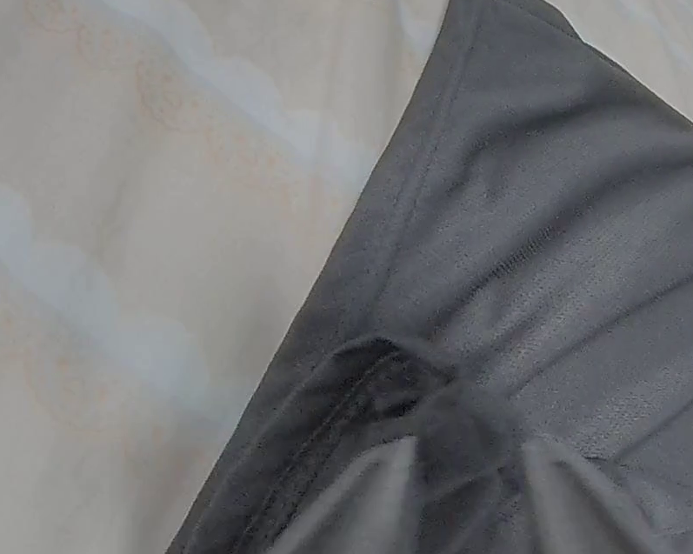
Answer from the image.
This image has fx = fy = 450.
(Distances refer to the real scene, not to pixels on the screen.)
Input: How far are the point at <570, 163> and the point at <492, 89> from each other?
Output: 0.043 meters
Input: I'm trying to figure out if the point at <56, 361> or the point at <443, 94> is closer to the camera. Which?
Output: the point at <56, 361>
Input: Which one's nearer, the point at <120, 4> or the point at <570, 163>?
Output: the point at <120, 4>
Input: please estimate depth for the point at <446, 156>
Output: 0.145 meters
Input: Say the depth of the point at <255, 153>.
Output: 0.136 meters
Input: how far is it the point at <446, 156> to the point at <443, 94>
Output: 0.027 meters
